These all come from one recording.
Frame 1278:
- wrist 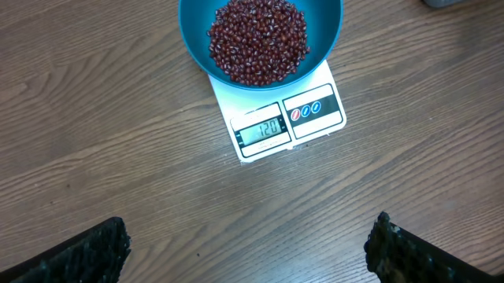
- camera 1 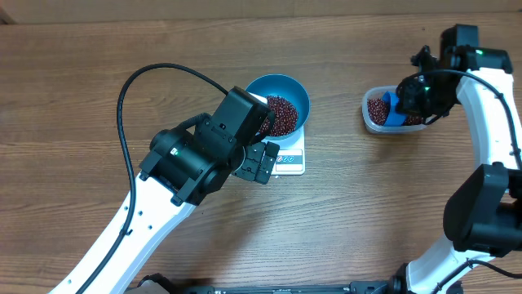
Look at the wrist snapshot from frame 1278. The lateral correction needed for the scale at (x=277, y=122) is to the right.
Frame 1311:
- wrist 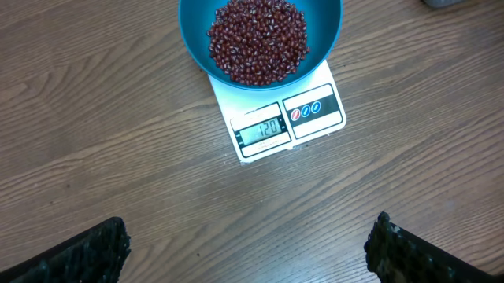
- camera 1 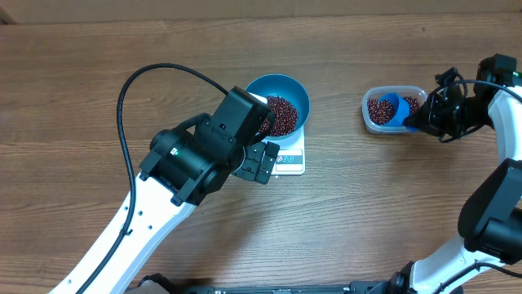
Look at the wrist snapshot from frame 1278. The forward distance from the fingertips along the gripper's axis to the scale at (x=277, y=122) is two hundred forty-four millimetres.
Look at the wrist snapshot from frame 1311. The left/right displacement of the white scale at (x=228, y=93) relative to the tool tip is thirty-two millimetres to the left.
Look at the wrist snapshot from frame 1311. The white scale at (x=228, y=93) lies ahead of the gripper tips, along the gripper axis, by two hundred sixty millimetres.
